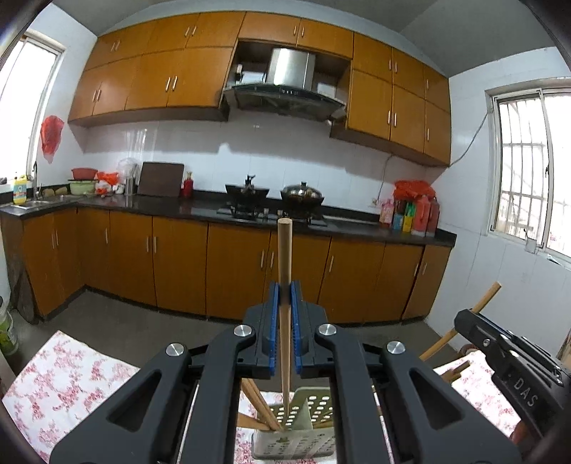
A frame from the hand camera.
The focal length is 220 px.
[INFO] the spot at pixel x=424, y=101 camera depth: 1382 millimetres
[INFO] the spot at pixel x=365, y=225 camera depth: 1702 millimetres
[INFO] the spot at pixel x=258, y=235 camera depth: 1280 millimetres
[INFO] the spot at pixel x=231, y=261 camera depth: 1296 millimetres
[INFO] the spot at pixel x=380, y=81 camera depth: 1317 millimetres
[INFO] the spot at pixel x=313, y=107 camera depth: 1400 millimetres
